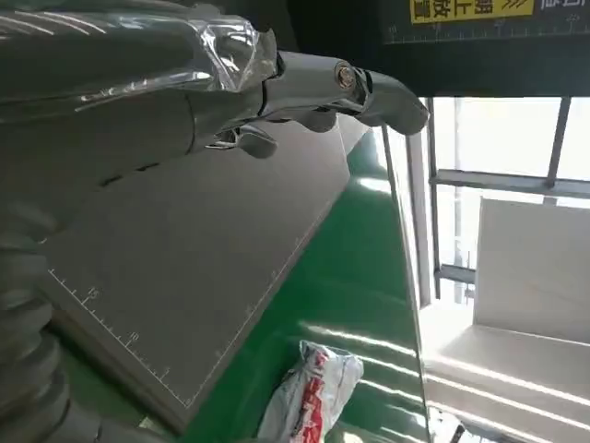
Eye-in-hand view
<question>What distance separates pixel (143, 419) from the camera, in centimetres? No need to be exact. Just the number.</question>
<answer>29</answer>
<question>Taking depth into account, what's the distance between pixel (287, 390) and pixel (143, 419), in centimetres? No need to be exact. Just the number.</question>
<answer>20</answer>
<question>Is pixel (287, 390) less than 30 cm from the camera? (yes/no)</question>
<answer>No</answer>
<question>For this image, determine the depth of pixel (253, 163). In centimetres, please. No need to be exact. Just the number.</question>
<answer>38</answer>
